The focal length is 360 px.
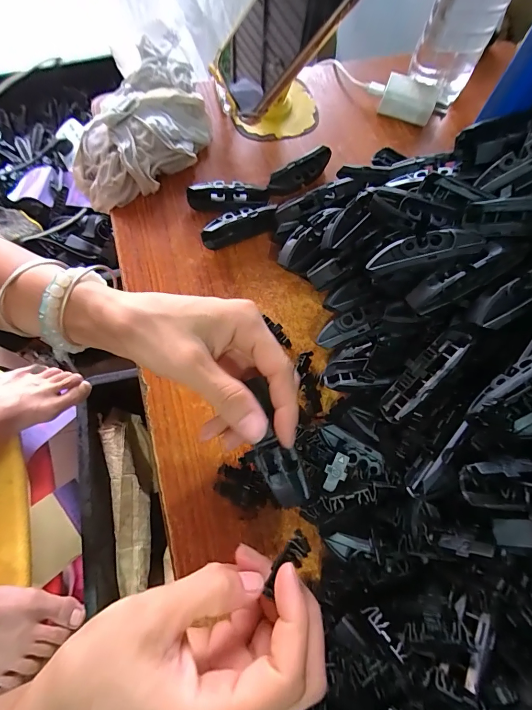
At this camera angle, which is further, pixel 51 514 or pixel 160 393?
pixel 51 514

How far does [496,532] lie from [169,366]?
182 millimetres

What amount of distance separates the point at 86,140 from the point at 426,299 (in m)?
0.329

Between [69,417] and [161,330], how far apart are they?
0.458 m

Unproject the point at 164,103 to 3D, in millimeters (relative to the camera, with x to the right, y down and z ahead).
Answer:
(-93, -230, 331)

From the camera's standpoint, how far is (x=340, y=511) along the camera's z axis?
230 millimetres

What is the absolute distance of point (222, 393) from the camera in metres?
0.184

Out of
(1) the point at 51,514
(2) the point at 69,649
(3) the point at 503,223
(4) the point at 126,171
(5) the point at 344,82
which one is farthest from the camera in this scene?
(1) the point at 51,514

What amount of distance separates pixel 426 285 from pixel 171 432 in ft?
0.660

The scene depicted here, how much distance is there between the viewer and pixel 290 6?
0.563m

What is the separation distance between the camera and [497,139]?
0.836 feet

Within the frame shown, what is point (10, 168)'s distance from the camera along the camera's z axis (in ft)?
2.488

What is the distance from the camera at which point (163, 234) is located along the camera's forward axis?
320 millimetres

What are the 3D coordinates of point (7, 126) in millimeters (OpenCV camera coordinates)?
(-583, -515, 815)

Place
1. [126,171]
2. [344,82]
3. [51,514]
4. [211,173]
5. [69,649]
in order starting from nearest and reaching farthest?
1. [69,649]
2. [126,171]
3. [211,173]
4. [344,82]
5. [51,514]

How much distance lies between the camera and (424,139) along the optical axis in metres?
0.392

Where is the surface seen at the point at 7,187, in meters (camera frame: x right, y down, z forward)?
(-0.535, -0.346, 0.749)

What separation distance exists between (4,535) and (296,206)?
1.549 feet

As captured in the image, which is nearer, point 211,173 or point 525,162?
point 525,162

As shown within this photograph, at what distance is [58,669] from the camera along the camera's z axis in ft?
0.510

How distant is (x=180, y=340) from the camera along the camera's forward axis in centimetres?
18.8

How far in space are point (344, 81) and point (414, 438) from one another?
39.1cm

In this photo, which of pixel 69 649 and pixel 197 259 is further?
pixel 197 259
